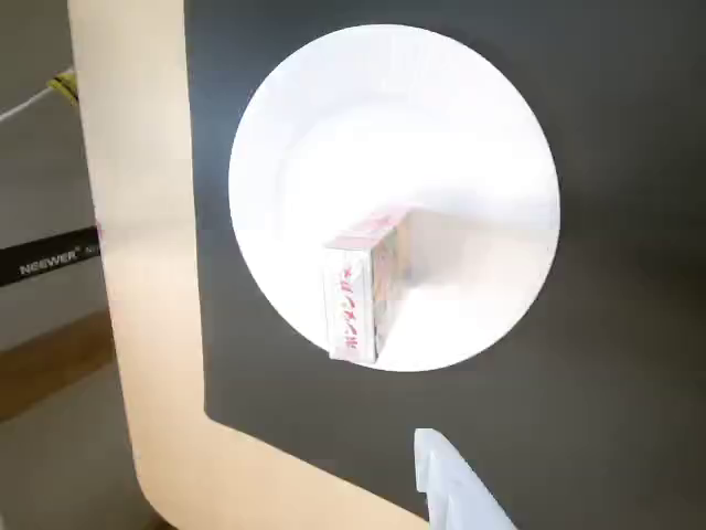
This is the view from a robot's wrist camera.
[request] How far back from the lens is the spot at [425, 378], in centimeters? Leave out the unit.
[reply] 29.6
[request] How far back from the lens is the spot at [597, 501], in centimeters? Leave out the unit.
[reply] 28.3
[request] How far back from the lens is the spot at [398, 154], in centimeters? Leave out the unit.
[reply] 25.3
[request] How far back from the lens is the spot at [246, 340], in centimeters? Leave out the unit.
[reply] 33.8
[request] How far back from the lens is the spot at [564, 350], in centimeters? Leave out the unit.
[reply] 26.1
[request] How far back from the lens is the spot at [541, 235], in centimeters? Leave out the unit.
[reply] 24.1
